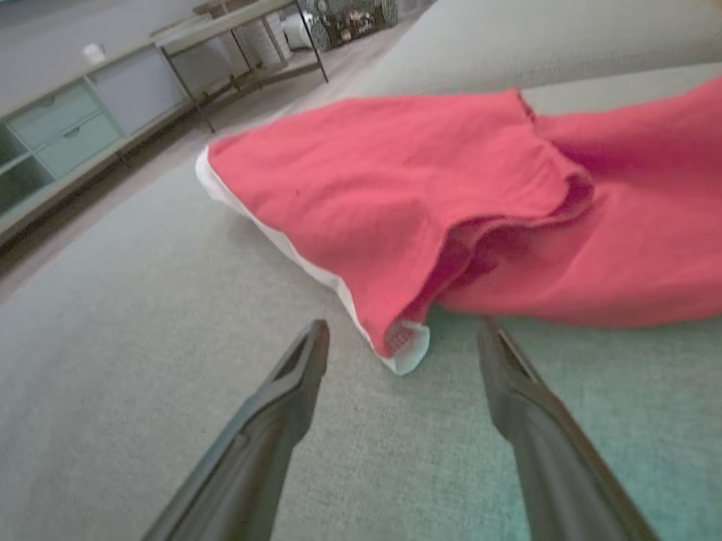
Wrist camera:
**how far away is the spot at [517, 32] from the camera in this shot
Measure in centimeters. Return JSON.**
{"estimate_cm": 52.7}

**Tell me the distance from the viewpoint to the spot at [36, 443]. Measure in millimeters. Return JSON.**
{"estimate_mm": 227}

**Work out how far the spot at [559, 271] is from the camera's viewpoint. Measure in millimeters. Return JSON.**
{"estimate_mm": 132}

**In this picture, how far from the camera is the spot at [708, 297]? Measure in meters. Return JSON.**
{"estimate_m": 0.108}

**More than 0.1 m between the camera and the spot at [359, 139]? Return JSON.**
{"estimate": true}

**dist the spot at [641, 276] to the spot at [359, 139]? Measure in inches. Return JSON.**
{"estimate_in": 5.8}

